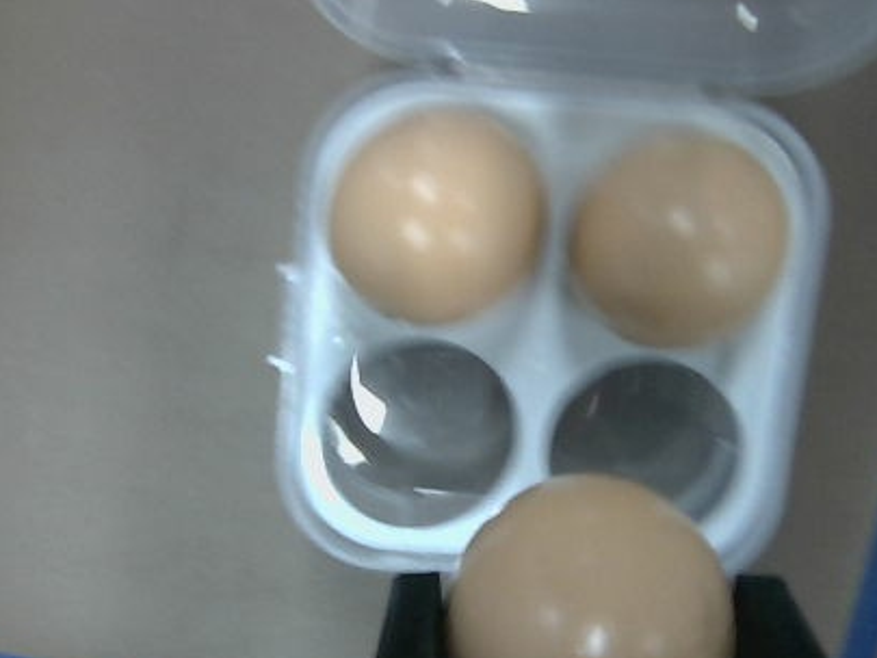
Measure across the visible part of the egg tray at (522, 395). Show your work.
True size: about 12.1 cm
Edge pixels: (286, 317), (807, 340)
Apparent size = sqrt((807 - 286)^2 + (340 - 317)^2) = 522 px
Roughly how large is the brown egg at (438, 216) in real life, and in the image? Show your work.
True size: about 4.0 cm
Edge pixels: (350, 280), (526, 154)
Apparent size = sqrt((526 - 350)^2 + (280 - 154)^2) = 216 px
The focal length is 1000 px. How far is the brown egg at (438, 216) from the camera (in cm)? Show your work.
Depth = focal length * true size / apparent size = 1000 * 4.0 / 216 = 18.5 cm
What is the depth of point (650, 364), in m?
0.217
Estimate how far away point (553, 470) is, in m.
0.221
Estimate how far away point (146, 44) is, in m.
0.226
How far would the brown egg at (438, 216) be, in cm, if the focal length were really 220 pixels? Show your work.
Depth = focal length * true size / apparent size = 220 * 4.0 / 216 = 4.1 cm
